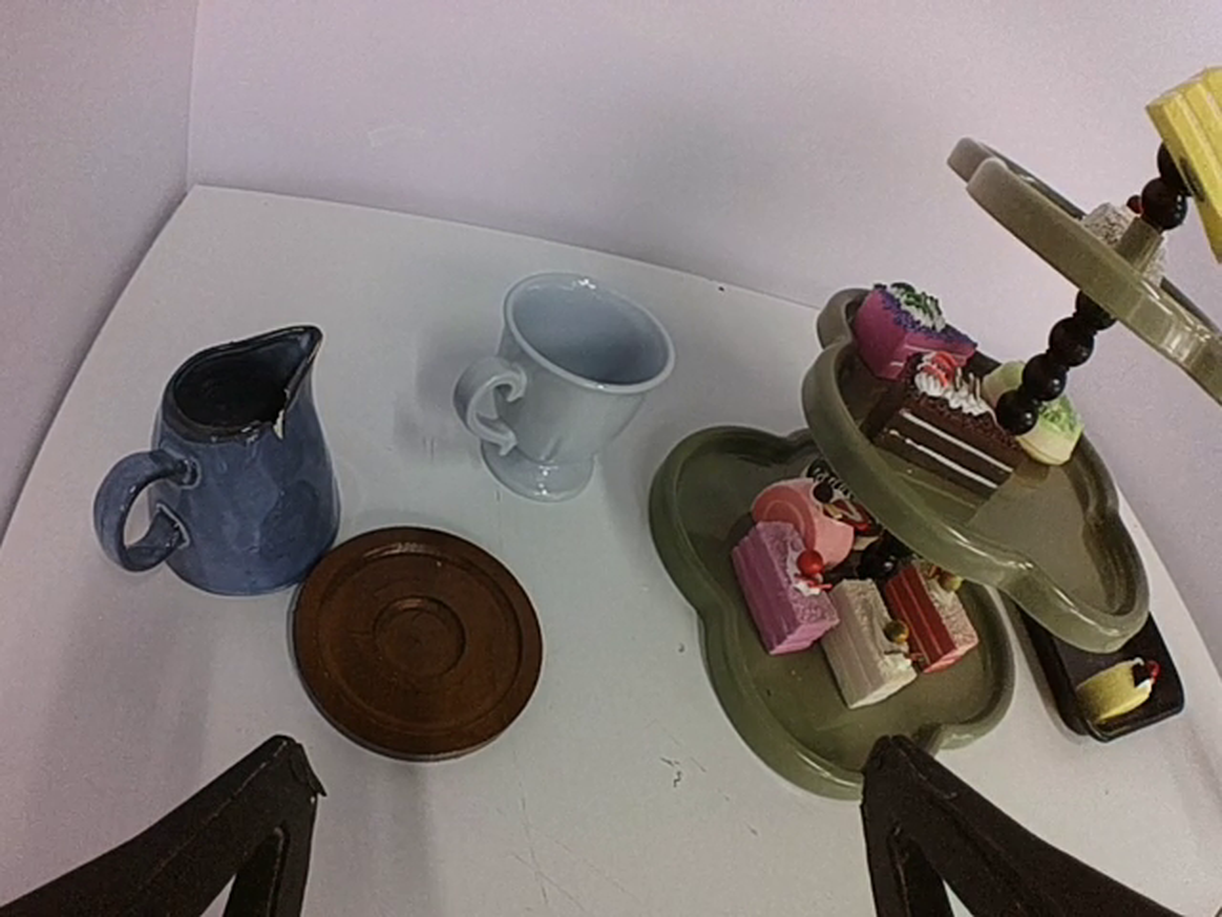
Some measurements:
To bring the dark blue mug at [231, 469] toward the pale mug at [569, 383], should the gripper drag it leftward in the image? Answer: no
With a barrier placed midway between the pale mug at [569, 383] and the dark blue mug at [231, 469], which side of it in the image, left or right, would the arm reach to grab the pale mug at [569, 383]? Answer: right
